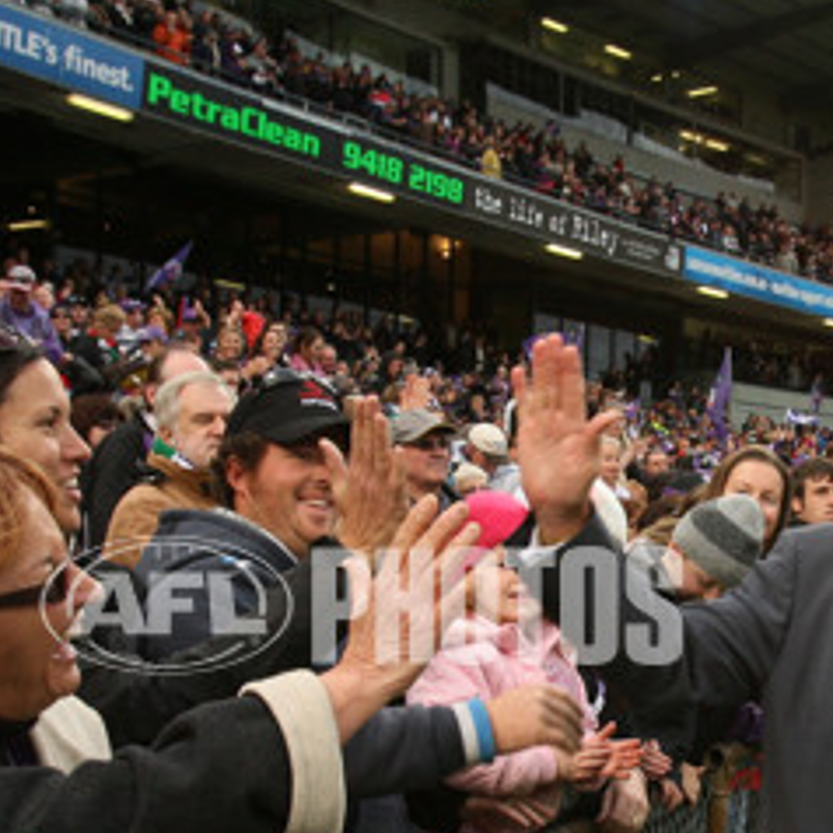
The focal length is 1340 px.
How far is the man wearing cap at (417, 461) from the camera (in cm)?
418.0
